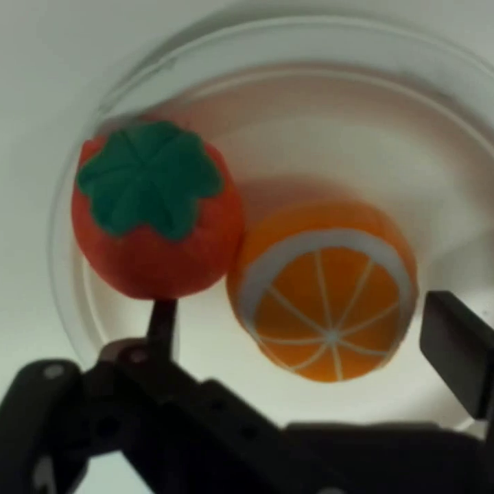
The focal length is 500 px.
Could you tell me the width of the orange toy at (x=321, y=278)? Reply in plain English.
Answer:
A grasp on the orange toy at (x=321, y=278) requires a jaw opening of about 2.1 in.
what is distance of the white plate at (x=346, y=107) to the camera
Reply in plain English.
Answer:
In this image, the depth of the white plate at (x=346, y=107) is roughly 5.8 in.
What distance is the orange toy at (x=321, y=278) from the camera at? Reply in plain English.
Answer:
Seen from the camera, the orange toy at (x=321, y=278) lies at a depth of 5.4 in.
